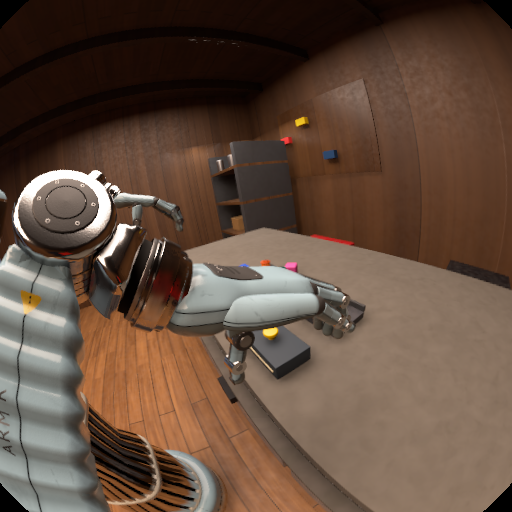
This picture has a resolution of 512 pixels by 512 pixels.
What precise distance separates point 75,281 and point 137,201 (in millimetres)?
470

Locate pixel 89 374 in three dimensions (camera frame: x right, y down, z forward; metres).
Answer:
(-1.646, 1.171, 1.323)

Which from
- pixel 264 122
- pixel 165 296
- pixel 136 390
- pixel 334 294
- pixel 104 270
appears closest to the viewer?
pixel 104 270

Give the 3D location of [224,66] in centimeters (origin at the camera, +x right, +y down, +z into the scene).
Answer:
(-45.4, -273.0, 205.8)

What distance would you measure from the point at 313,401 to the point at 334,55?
3.093 meters

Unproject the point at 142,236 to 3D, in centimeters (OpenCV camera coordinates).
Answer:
(-6.7, -1.2, 10.9)

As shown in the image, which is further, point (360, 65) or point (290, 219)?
point (290, 219)

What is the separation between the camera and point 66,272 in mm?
67

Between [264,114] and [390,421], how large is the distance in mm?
3994

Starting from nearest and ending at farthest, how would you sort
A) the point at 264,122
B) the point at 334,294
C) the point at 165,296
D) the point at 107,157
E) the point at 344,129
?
1. the point at 165,296
2. the point at 334,294
3. the point at 344,129
4. the point at 107,157
5. the point at 264,122

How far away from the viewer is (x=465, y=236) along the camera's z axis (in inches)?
46.23

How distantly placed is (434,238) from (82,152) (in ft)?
15.879

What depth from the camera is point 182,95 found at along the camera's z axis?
2.681 m

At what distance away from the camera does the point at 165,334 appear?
76.51 inches

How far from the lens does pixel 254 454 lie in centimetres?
76.0

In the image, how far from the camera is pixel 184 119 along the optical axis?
2915 mm

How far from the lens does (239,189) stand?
2.589m

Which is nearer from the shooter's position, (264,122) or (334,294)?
(334,294)

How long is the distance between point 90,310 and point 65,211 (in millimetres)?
3802

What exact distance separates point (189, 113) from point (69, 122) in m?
2.201

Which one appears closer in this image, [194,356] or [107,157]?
[194,356]

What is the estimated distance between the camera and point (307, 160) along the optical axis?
265.3 cm

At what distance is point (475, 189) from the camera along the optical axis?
967mm
